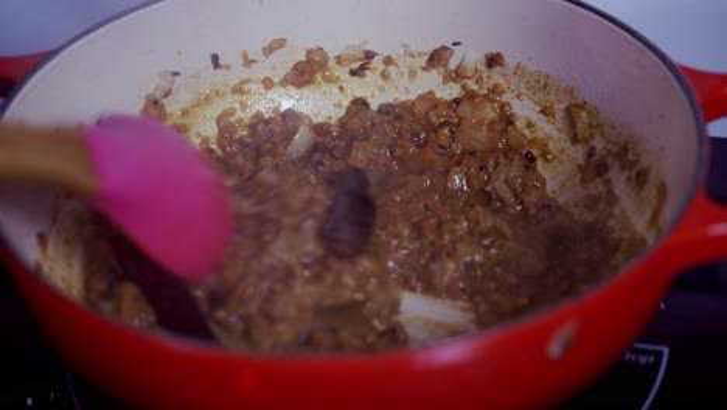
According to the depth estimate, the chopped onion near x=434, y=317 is 47 cm from the camera.
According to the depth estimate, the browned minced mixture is 48 cm from the camera.
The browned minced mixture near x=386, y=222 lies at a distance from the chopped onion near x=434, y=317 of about 4 cm.
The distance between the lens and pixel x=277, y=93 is 54 cm.
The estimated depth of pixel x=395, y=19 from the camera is 51 cm.
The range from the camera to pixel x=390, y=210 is 49 cm.
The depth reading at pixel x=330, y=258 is 44 cm.
